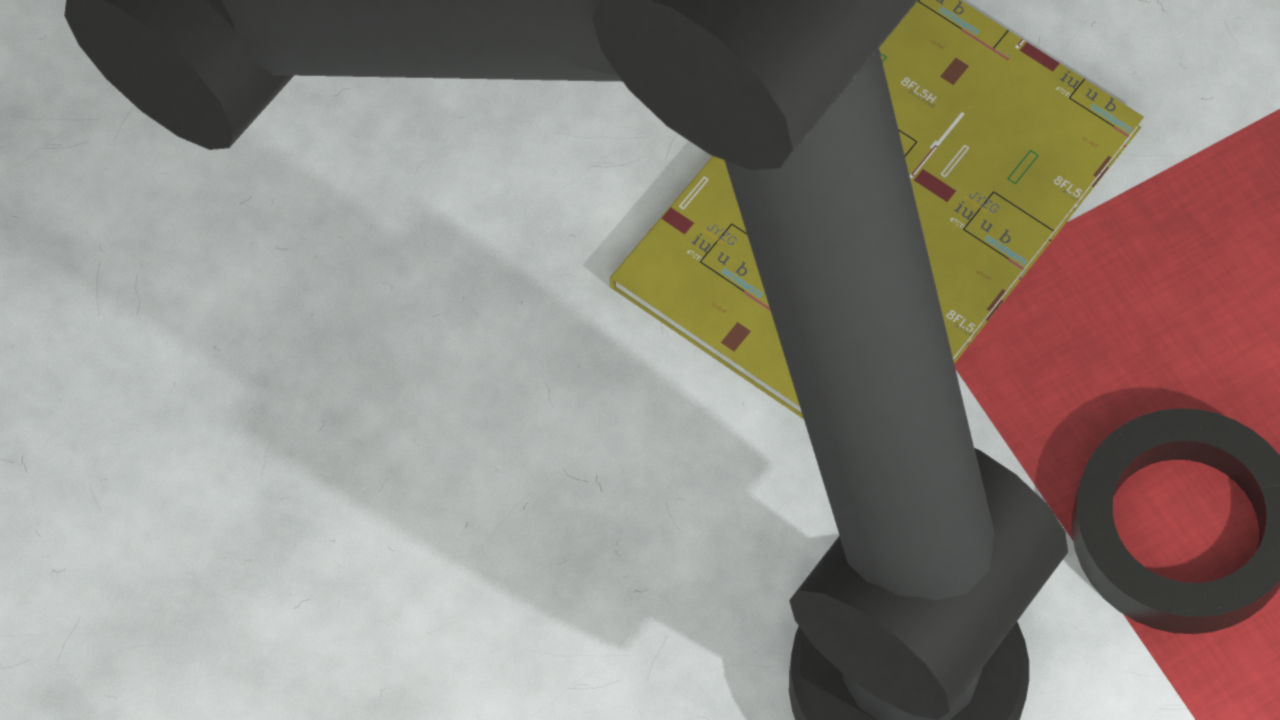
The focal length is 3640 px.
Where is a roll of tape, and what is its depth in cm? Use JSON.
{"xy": [1139, 582], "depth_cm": 177.9}
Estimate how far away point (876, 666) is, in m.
1.634
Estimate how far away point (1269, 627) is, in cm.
179.5
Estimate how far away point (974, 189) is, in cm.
188.3
